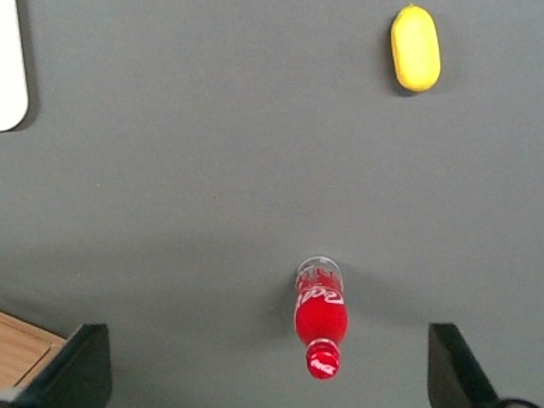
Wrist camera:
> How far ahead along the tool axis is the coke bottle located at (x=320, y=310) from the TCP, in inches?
13.5 in
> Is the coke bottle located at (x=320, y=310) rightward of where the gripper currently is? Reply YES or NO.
YES
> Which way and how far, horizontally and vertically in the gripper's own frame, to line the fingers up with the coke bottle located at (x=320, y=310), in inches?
1.2 in to the right and 5.7 in down
